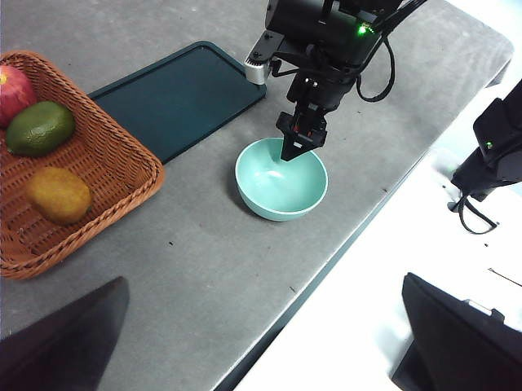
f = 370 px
<question>How much is the width of the yellowish fruit? In centimeters, please. Number only.</question>
<answer>6.9</answer>
<question>Estimate, in the real 3D scene, the distance from the bowl at (281, 183) to the yellowish fruit at (57, 195). In centimeters, please. Number only.</question>
<answer>27.3</answer>
<question>Please tell me the depth of the wicker basket as seen from the camera. In centimeters, please. Number only.</question>
<answer>46.2</answer>
